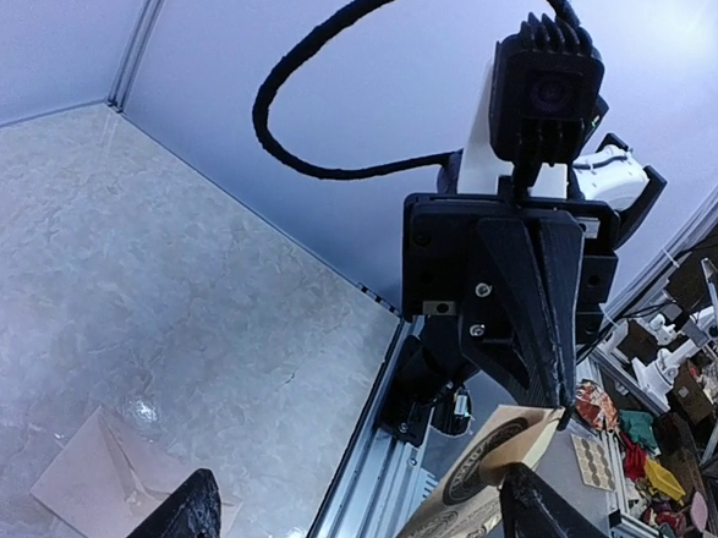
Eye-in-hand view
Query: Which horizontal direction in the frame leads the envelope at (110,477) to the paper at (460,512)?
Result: Right
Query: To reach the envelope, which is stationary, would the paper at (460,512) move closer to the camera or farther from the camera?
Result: Farther
